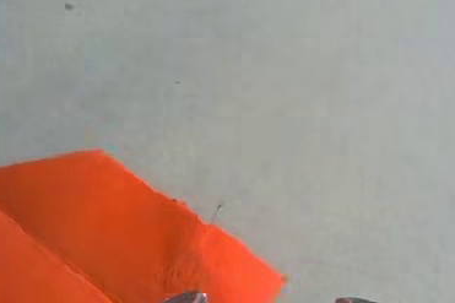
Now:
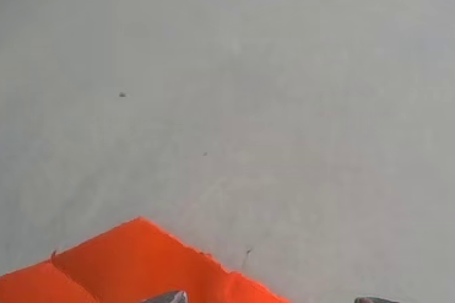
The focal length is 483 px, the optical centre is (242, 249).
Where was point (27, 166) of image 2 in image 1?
out of view
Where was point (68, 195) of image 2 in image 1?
out of view
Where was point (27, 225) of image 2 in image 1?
out of view
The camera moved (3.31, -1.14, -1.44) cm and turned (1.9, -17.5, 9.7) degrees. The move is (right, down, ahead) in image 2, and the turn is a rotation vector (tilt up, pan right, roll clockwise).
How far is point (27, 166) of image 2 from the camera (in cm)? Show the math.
In image 1: out of view, so can't triangulate
Estimated depth ≈ 23.1 cm
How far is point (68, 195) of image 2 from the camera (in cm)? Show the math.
In image 1: out of view, so can't triangulate
Estimated depth ≈ 20.8 cm
